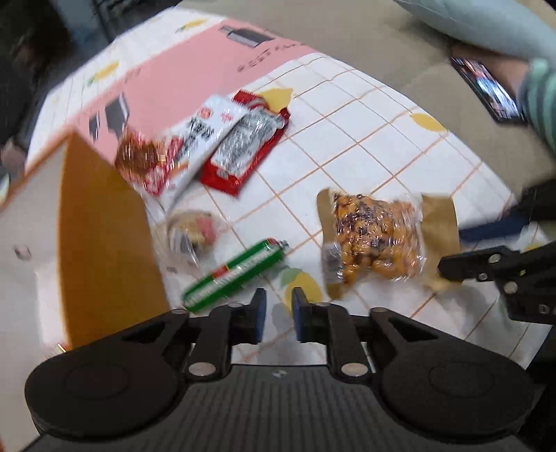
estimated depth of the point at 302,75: 0.274 m
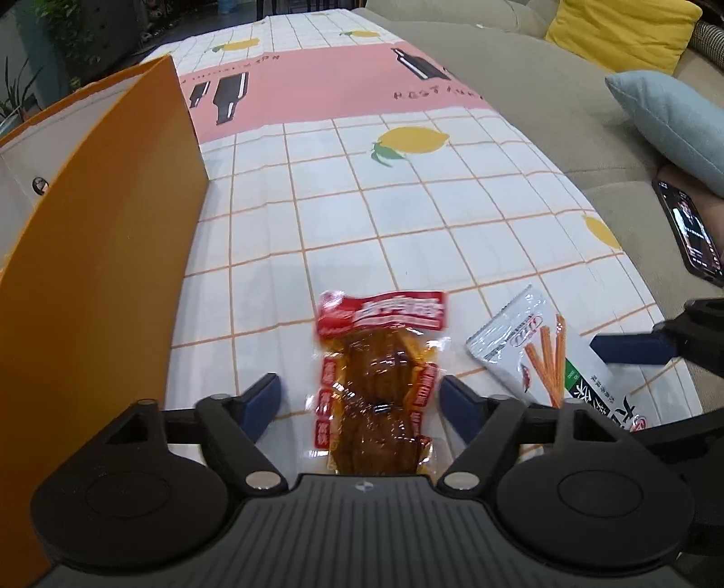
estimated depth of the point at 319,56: 0.401 m
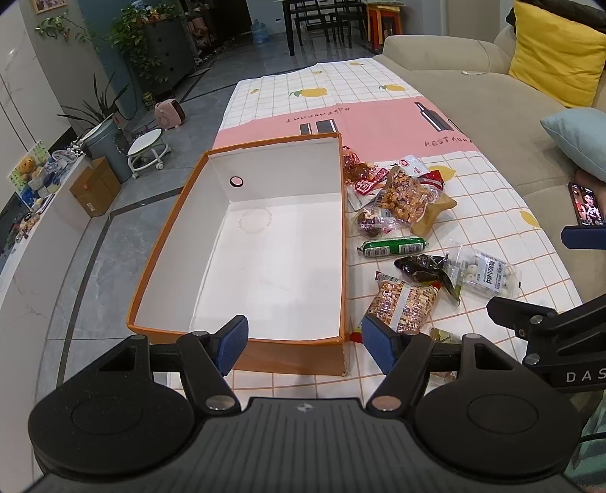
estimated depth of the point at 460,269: 0.316 m
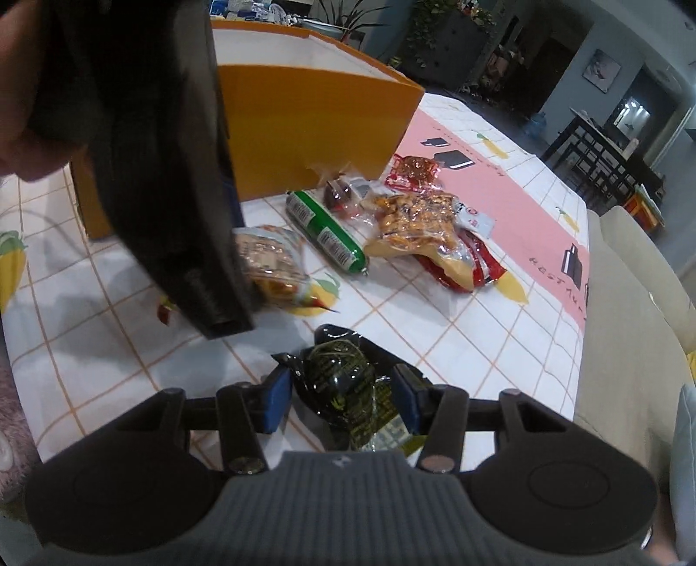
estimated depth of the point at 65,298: 0.151 m
